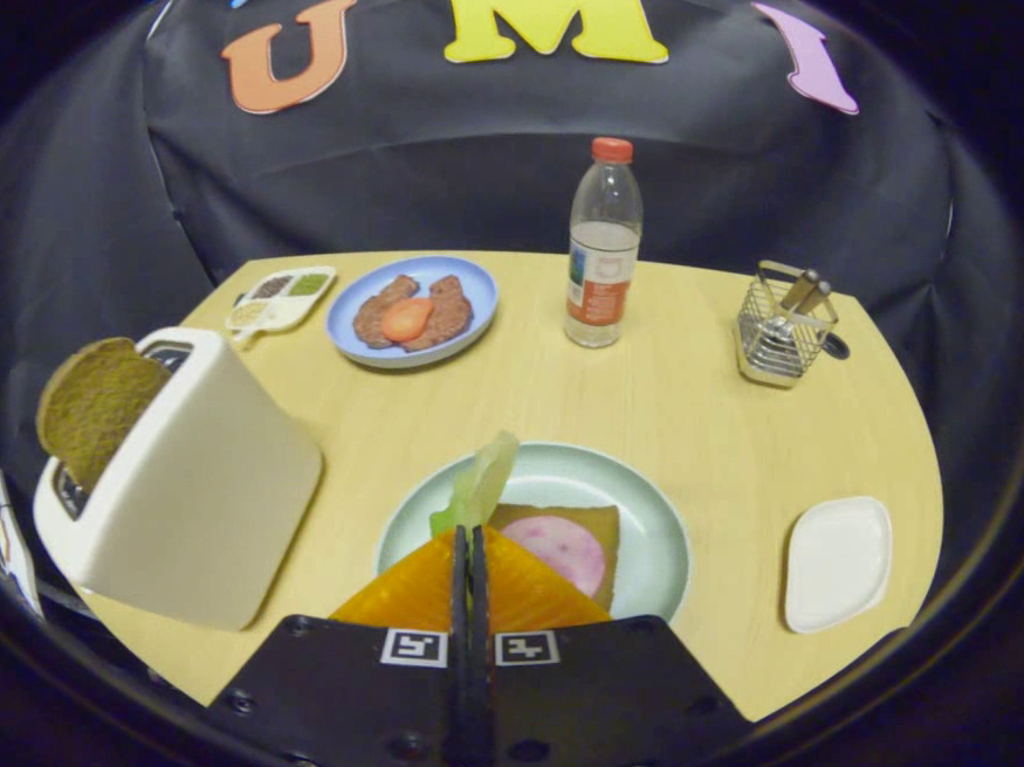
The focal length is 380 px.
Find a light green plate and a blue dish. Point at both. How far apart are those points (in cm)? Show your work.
Light green plate: pixel (567, 475), depth ≈ 25.9 cm
Blue dish: pixel (426, 268), depth ≈ 49.9 cm
Gap across the image ≈ 28.0 cm
Depth gap = 49.9 - 25.9 = 24.0 cm
Distance = √(gap across the image² + depth gap²) = √(28.0² + 24.0²) = 36.9 cm
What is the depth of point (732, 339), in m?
0.36
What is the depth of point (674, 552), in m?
0.19
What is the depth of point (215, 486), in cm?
17.7
